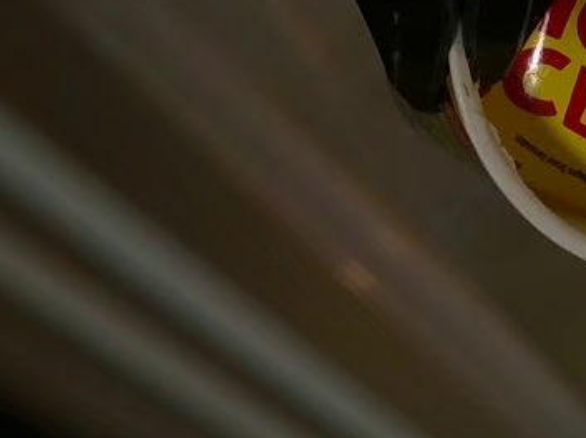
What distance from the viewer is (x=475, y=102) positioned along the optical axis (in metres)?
0.087

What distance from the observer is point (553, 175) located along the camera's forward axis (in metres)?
0.113

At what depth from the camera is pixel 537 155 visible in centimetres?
11.4

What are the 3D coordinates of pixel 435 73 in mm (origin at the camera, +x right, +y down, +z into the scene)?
(19, -20, 86)

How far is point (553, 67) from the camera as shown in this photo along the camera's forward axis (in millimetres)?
108

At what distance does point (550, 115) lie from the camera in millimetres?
110

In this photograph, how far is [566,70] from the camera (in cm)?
10.7

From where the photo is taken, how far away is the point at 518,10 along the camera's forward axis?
74 millimetres

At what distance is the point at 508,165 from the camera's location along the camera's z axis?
0.093 meters

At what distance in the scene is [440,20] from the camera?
7.6 centimetres
